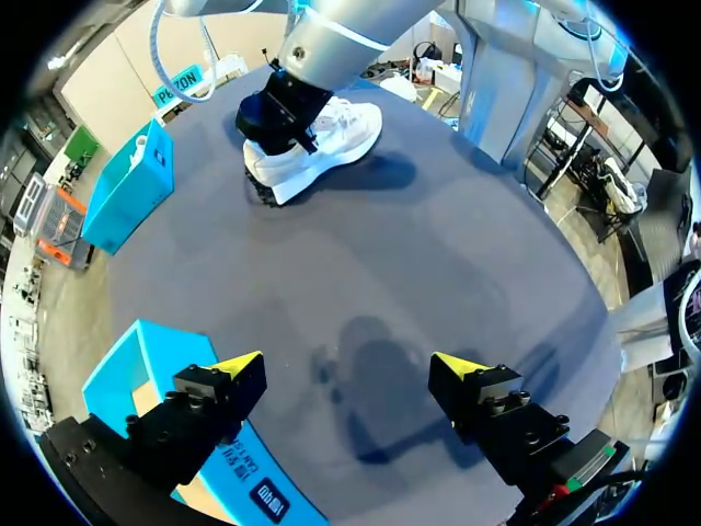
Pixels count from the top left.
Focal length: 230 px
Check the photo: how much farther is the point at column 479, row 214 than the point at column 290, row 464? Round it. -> About 11cm.
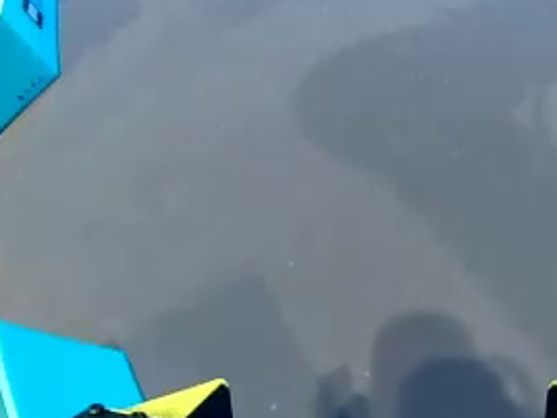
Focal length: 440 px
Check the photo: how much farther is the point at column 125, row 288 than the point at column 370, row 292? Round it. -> About 7cm.
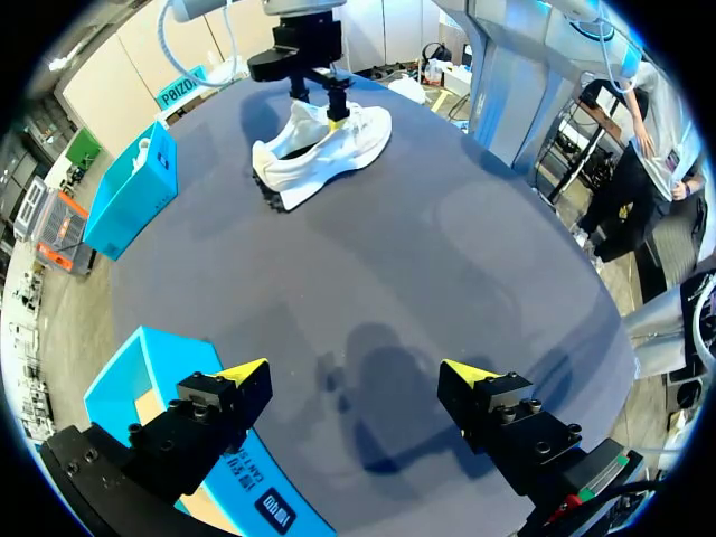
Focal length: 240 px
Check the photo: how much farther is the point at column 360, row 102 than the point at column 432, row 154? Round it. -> About 9cm.
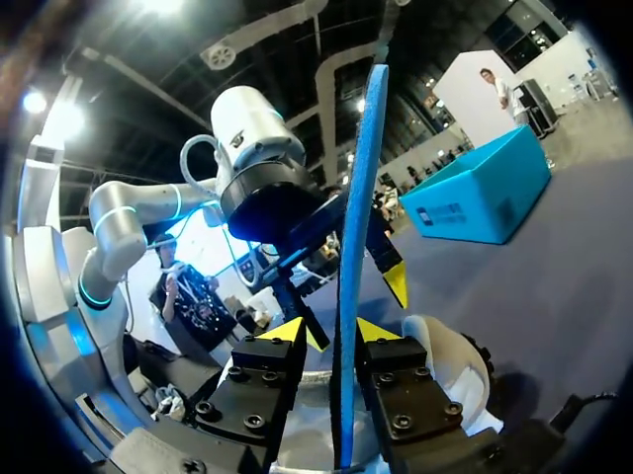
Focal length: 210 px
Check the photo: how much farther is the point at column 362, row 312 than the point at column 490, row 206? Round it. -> About 16cm.
